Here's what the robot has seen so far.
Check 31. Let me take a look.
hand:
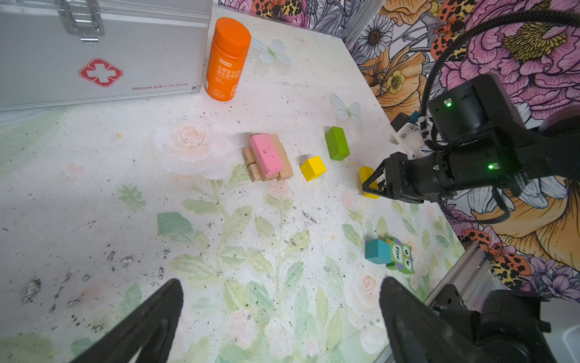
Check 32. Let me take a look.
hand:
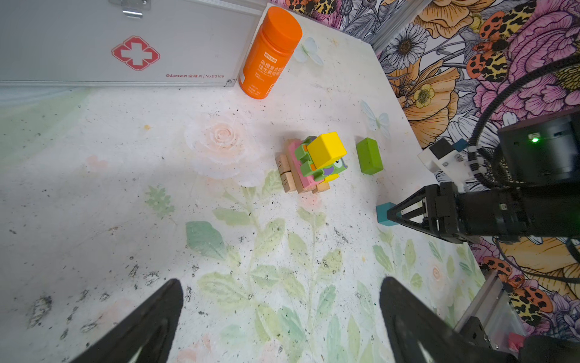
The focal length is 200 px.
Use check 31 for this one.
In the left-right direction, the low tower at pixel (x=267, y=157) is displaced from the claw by 0.8 in left.
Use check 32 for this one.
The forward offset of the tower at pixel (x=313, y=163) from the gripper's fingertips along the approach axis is 6.9 in.
